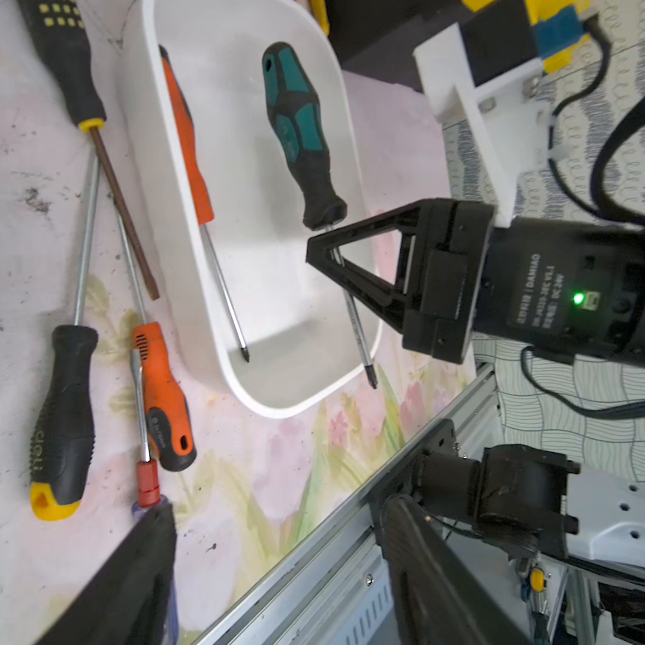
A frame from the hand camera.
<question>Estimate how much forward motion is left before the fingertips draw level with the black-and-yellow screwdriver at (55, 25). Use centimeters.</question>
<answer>approximately 16.6 centimeters</answer>
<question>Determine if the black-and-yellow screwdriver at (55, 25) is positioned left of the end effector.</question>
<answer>yep</answer>
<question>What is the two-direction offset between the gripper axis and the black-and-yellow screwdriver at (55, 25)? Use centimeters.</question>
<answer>left by 11.3 centimeters and up by 12.4 centimeters</answer>
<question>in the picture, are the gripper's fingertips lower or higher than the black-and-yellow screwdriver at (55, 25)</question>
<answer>lower</answer>
